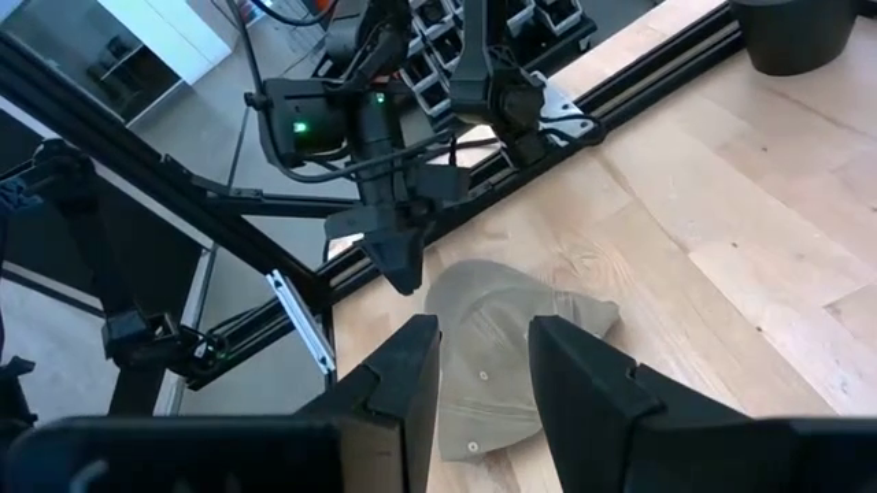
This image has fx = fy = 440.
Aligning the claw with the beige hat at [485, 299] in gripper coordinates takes 0.035 metres to the right and 0.147 metres down.
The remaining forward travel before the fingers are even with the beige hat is 0.302 metres.
